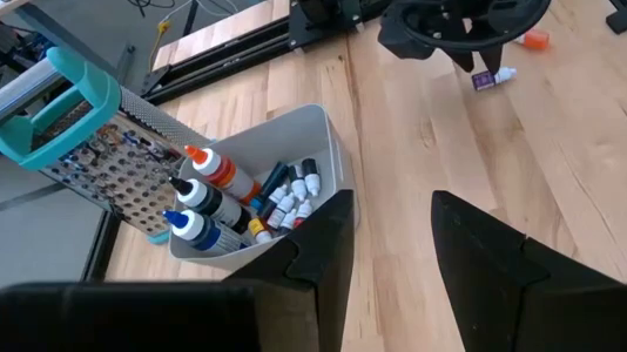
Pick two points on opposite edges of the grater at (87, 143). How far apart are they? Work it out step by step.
Actual span ~ 12.3 cm
Endpoints: (64, 185), (120, 87)
Apparent span = sqrt((120 - 64)**2 + (185 - 87)**2) = 113 px
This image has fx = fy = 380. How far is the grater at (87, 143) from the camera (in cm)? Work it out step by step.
Depth = focal length * actual span / apparent span = 380 * 12.3 / 113 = 41.4 cm
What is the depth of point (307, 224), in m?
0.082
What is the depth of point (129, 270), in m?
0.508
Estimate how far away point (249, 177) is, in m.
0.472
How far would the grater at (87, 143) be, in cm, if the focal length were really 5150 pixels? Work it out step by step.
Depth = focal length * actual span / apparent span = 5150 * 12.3 / 113 = 560.6 cm
